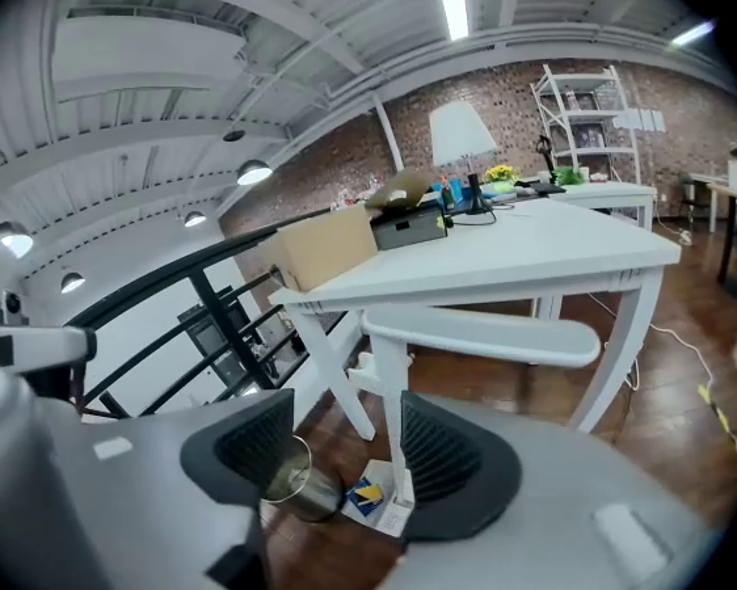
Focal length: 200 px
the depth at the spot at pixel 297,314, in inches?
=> Around 19.9 in.
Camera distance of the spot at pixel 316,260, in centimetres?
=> Around 39.6 cm.
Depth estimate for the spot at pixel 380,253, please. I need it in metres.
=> Around 0.495 m.
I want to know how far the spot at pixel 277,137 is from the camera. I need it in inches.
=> Around 109.9 in.
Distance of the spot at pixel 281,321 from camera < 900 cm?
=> Yes.
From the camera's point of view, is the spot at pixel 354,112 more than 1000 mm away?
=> Yes.
